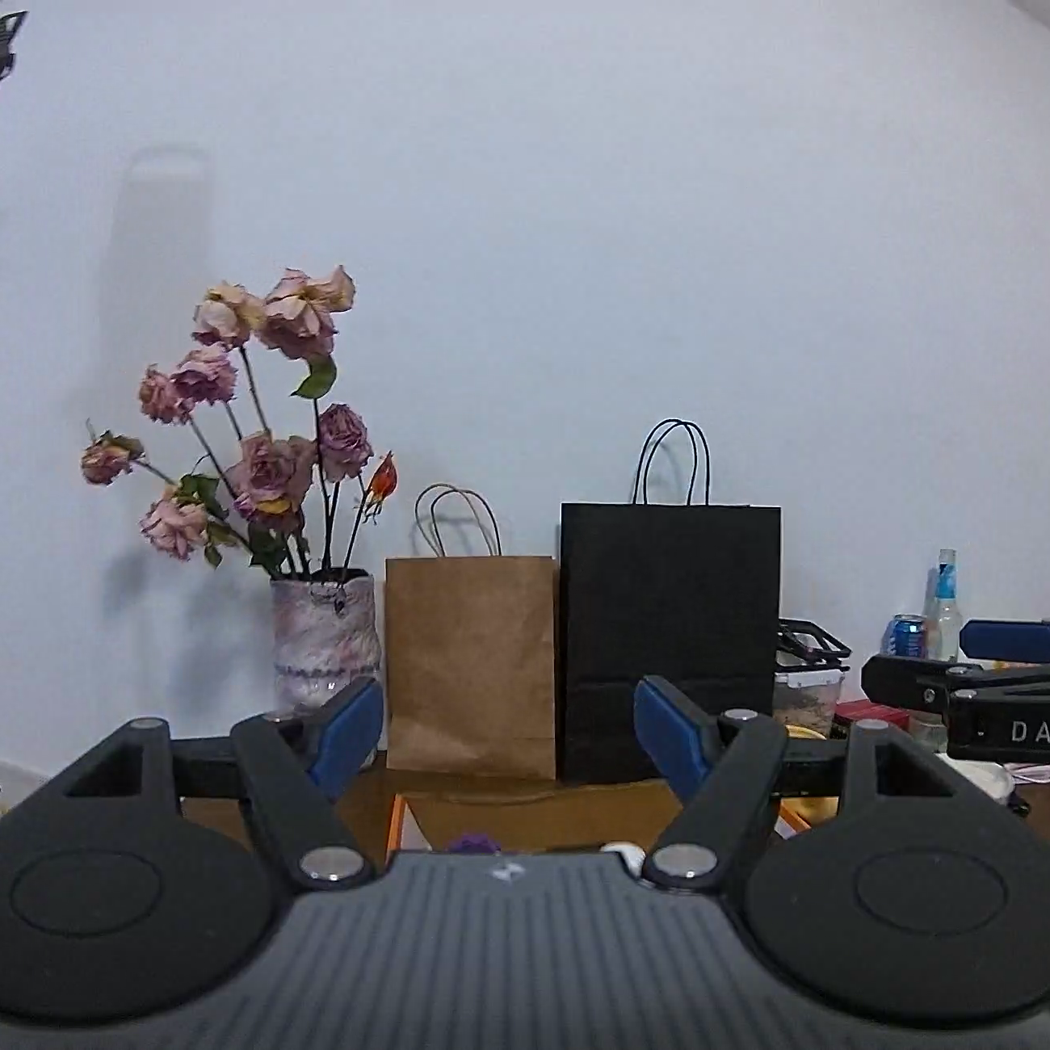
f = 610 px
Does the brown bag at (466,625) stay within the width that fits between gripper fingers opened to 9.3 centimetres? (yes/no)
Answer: No.
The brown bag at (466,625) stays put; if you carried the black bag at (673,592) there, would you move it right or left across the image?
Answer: Left.
